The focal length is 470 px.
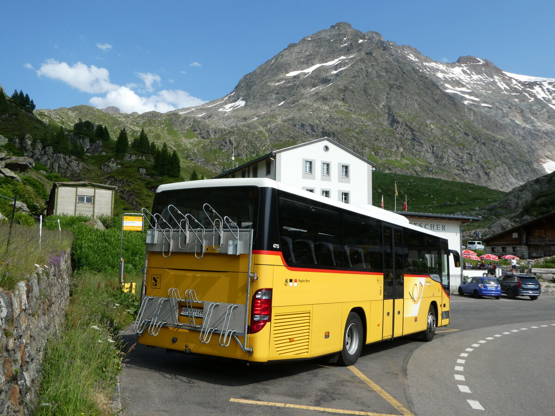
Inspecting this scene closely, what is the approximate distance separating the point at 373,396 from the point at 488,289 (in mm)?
27673

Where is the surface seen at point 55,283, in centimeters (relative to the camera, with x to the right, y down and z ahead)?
(-393, 133, 832)

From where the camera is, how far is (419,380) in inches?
306

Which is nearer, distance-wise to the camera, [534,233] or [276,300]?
[276,300]

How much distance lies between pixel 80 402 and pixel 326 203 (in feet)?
15.9

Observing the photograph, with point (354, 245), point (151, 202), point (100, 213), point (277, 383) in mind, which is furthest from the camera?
point (151, 202)

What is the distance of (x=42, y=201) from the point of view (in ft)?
152

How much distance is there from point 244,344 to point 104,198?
120ft

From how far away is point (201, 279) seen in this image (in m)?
7.21

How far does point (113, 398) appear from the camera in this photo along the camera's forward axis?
5652 millimetres

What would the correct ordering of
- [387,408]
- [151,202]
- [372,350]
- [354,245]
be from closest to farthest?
1. [387,408]
2. [354,245]
3. [372,350]
4. [151,202]

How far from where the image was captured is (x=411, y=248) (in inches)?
452

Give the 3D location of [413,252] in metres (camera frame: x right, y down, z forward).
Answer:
(3.35, 1.09, 11.58)

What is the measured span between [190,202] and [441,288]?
888cm

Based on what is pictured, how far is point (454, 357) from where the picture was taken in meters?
10.0

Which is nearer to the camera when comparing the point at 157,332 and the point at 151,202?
the point at 157,332

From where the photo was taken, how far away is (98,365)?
6227mm

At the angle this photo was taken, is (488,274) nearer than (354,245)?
No

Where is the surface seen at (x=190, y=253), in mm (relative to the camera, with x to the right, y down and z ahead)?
(-1370, 727, 7434)

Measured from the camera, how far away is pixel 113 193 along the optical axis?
40.7 meters

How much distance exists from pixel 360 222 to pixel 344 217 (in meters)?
0.66

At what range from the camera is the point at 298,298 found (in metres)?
7.22

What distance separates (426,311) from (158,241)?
7.66 meters
